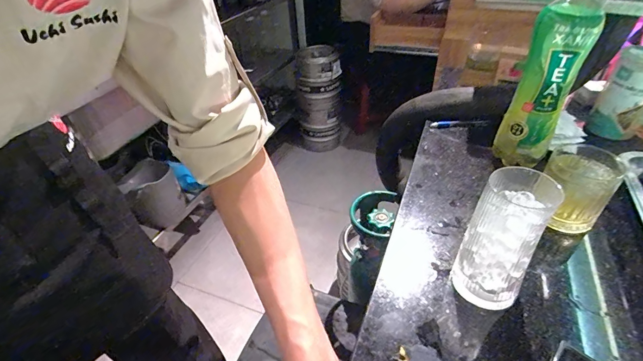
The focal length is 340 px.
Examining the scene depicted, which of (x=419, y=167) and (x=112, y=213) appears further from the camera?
(x=419, y=167)

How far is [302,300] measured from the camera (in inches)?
12.99

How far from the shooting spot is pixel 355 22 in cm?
149.7

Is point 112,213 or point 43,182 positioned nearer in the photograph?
point 43,182

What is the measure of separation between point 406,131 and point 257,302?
82.9cm

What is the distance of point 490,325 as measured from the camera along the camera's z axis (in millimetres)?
380

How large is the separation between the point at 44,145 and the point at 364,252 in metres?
0.573

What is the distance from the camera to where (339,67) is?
1.661 metres

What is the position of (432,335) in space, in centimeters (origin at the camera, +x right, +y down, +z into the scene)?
(12.1, 16.8, 36.8)

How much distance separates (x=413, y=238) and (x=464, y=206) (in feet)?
0.337

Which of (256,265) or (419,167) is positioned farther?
(419,167)

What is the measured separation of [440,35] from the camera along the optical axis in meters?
1.295

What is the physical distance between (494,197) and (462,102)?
0.417 meters

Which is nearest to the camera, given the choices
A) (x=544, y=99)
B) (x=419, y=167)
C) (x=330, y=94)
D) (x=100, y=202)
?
(x=100, y=202)

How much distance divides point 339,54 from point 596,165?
1333 mm

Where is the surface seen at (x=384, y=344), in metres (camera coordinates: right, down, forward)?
(0.069, 0.178, 0.369)

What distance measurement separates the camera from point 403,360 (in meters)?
0.349

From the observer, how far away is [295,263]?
34.1cm

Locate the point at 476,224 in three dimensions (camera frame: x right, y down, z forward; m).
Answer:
(0.167, 0.048, 0.366)

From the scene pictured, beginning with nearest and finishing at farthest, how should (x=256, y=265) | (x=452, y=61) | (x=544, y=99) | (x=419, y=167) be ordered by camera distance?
(x=256, y=265), (x=544, y=99), (x=419, y=167), (x=452, y=61)

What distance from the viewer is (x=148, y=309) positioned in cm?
55.7

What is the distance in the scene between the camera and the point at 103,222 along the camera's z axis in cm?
46.2

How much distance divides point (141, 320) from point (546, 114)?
707 millimetres
